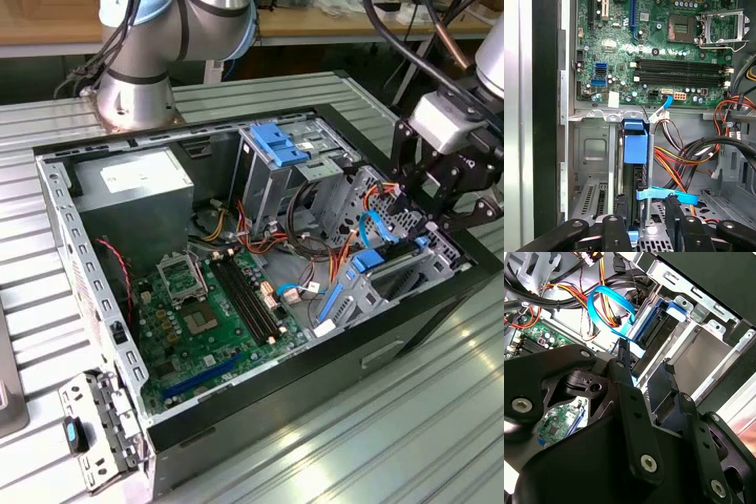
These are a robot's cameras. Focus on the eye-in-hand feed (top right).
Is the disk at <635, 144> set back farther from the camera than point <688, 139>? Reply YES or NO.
NO.
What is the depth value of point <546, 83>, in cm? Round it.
Roughly 17 cm.
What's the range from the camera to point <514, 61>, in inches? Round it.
Roughly 13 in.
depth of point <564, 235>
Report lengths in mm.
Roughly 93 mm.
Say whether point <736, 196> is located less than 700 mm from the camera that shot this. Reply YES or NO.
YES.
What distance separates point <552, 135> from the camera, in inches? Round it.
Roughly 7 in.
